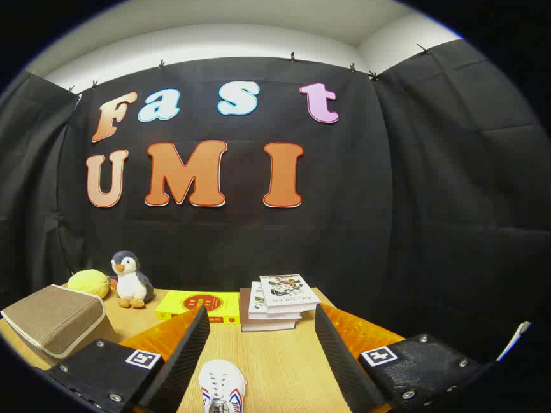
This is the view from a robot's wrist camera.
I need to know: is the plush penguin at column 130, row 280 nearer the camera than pixel column 339, row 212 is?
[1] No
[2] Yes
-> [2]
Which one's further back, the wooden table at column 285, row 367 or pixel column 181, row 270?
[1] the wooden table at column 285, row 367
[2] pixel column 181, row 270
-> [2]
If I'm looking through this camera, how far away is pixel column 260, row 94?
[1] 122 centimeters
[2] 86 centimeters
-> [2]
Camera-to-pixel column 235, row 298 range?
[1] 30 centimeters
[2] 59 centimeters
-> [2]
What is the true 3D distance from the plush penguin at column 130, row 280 to pixel column 156, row 259?
[1] 27 centimeters
[2] 14 centimeters
-> [1]
I want to know how far pixel column 156, row 259 is from the camera.
[1] 79 centimeters
[2] 44 centimeters
[3] 140 centimeters
[4] 249 centimeters
-> [1]
